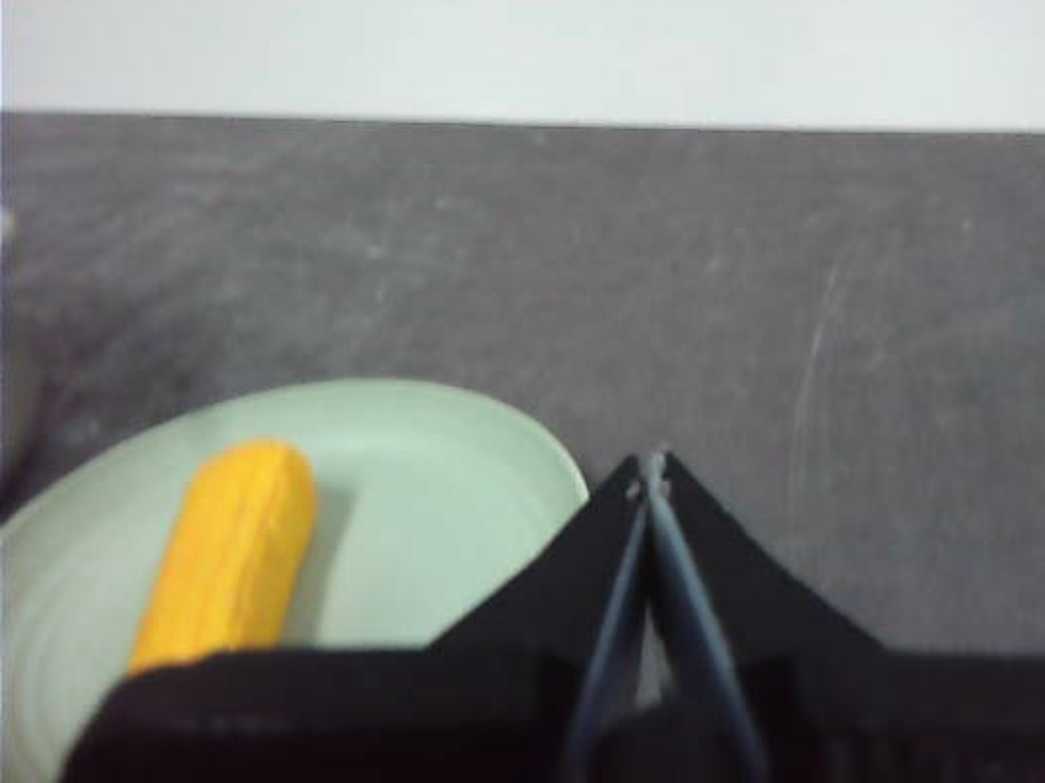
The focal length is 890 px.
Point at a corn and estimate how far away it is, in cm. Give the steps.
Location: (248, 510)
Opposite edges: (166, 544), (292, 586)
Size in pixels = √((292 - 166)² + (586 - 544)²) = 133 px
Actual size ≈ 4.1 cm
Depth = focal length × actual size / size in pixels = 890 × 4.1 / 133 = 27.4 cm
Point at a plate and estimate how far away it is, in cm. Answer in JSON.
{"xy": [443, 486], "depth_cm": 35.5}
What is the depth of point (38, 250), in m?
0.57
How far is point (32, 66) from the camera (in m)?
0.82
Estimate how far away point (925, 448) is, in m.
0.38
